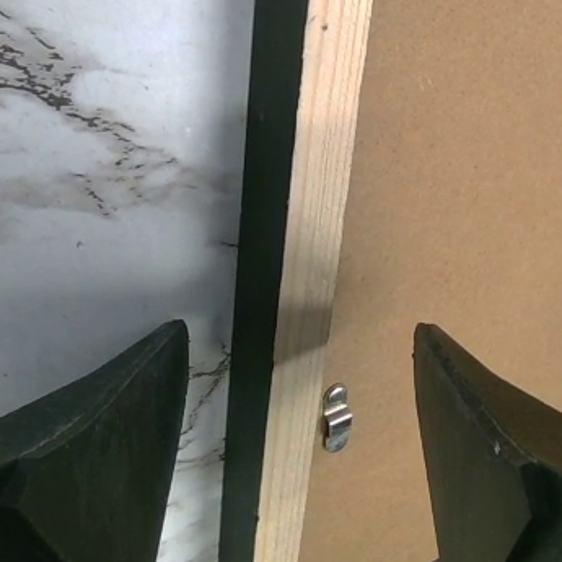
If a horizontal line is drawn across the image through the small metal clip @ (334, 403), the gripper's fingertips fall above it.
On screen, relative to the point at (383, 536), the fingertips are higher.
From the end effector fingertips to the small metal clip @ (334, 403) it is 4.0 centimetres.
